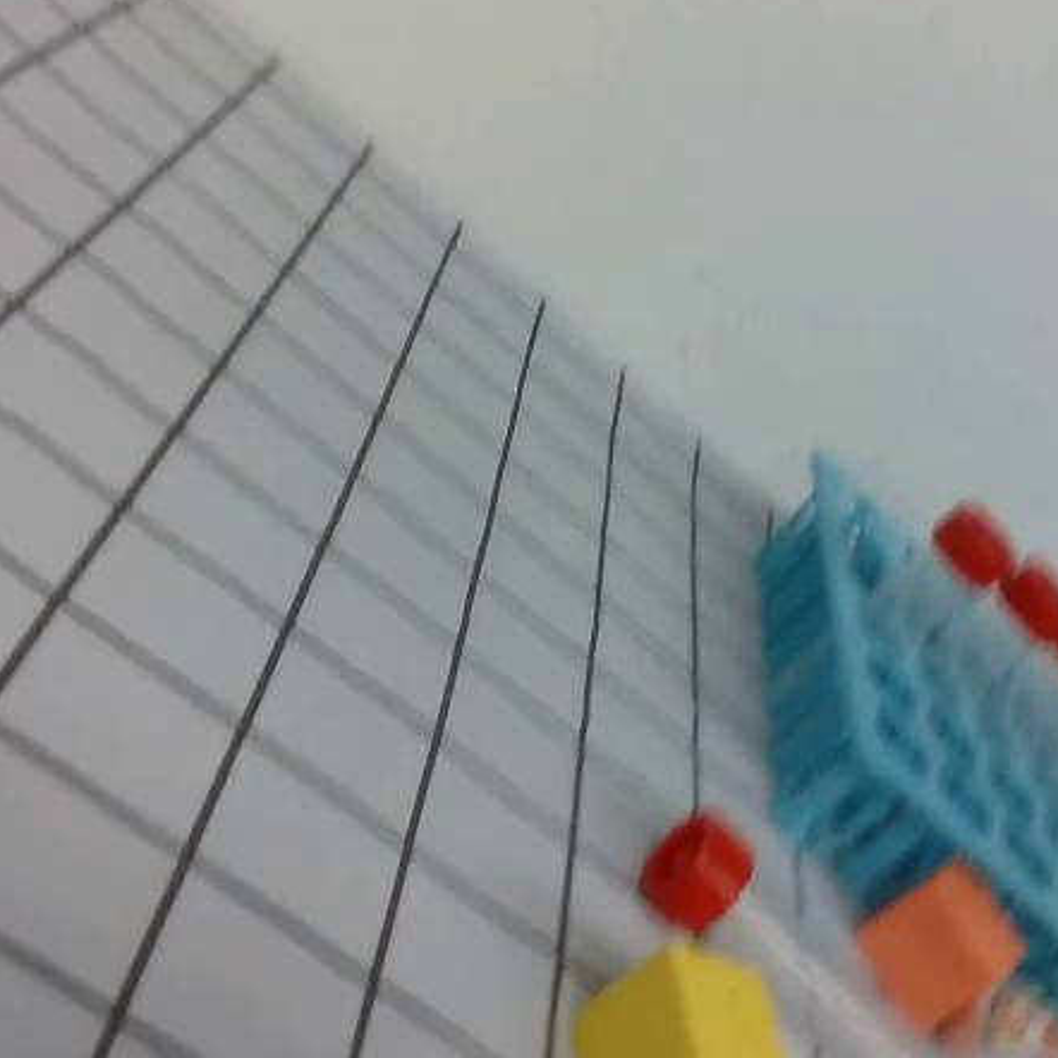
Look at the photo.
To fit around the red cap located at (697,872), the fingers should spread 3.0 centimeters.
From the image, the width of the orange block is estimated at 4.7 centimeters.
